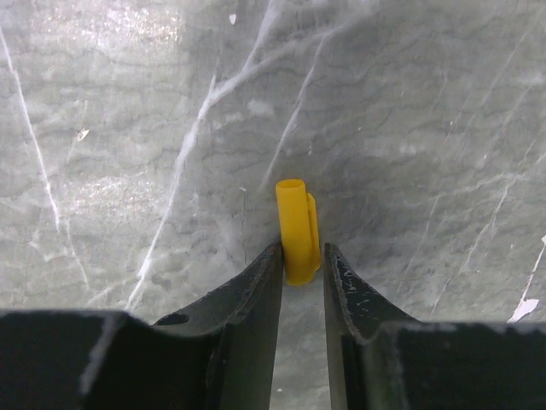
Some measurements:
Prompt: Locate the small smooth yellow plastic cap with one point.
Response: x=297, y=231

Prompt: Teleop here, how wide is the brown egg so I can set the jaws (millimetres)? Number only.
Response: brown egg not found

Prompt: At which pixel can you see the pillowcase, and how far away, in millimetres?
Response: can't see any pillowcase

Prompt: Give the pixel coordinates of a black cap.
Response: not in the image

